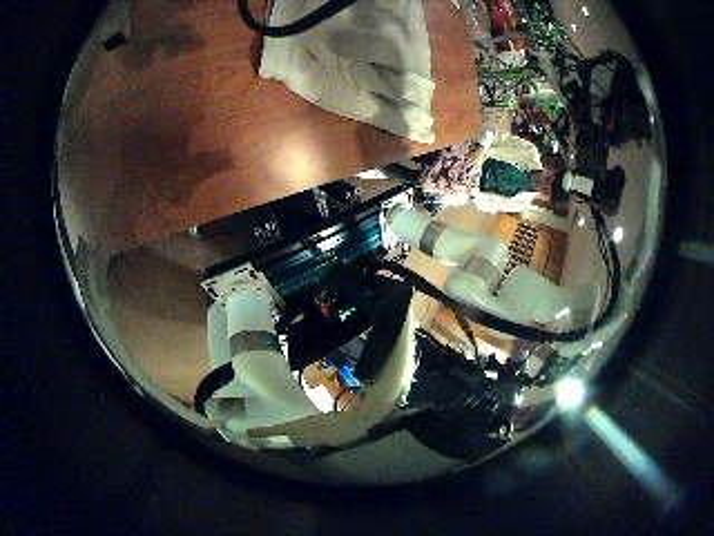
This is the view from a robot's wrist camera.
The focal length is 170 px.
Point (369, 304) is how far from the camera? 32.9 cm.
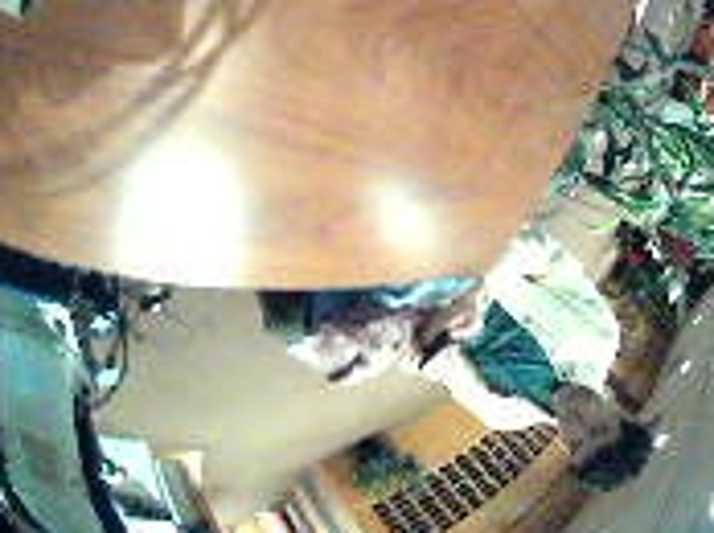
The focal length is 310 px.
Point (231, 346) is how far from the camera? 160.1 cm.
